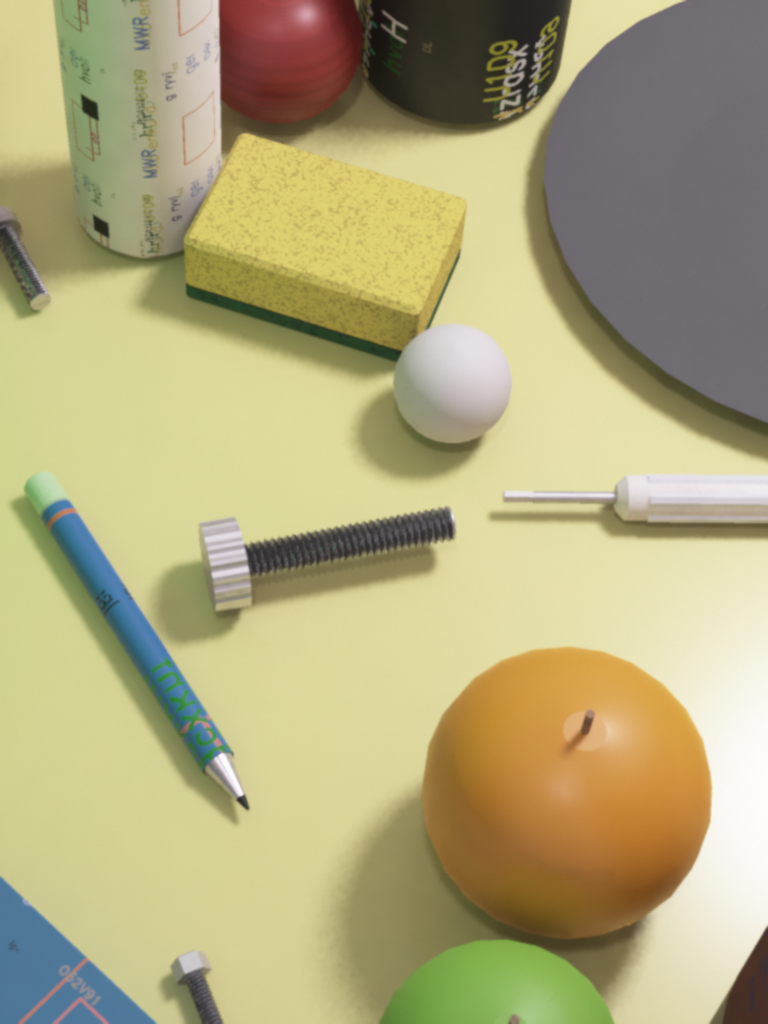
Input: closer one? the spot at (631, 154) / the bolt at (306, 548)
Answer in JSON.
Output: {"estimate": "bolt at (306, 548)"}
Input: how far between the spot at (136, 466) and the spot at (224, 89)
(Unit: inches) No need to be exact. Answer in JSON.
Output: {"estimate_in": 6}
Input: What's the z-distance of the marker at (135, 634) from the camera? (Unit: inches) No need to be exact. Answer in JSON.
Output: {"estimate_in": 24}
